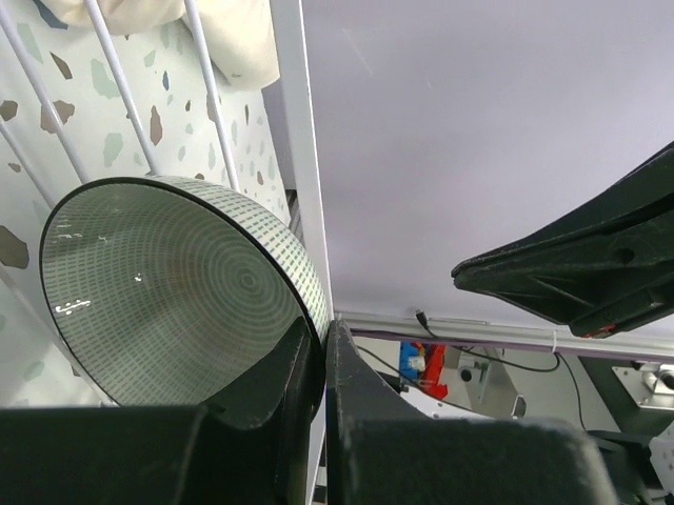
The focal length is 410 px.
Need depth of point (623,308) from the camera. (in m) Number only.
0.222
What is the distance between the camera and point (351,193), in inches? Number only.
22.7
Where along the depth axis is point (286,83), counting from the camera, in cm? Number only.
14.3
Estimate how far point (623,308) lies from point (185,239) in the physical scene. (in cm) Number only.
22.6
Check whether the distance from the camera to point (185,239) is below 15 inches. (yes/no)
Yes
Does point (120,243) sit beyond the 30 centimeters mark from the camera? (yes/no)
No
